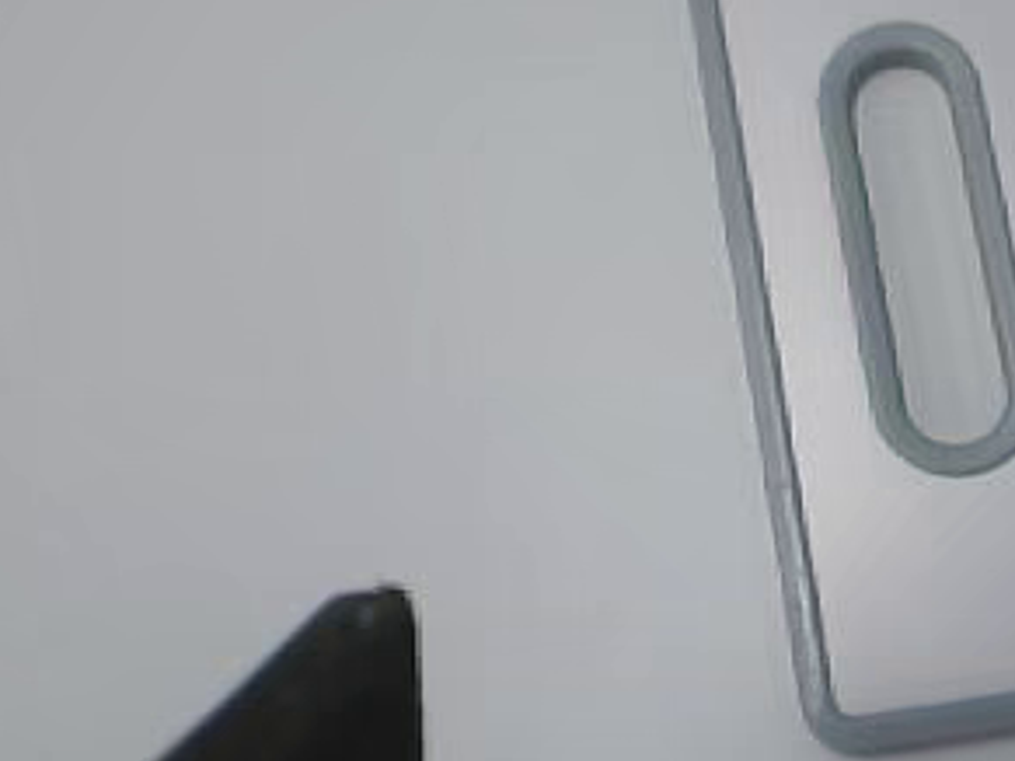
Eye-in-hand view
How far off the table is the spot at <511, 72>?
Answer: Its height is 0.0 cm.
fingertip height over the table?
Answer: The tips are 29.1 cm up.
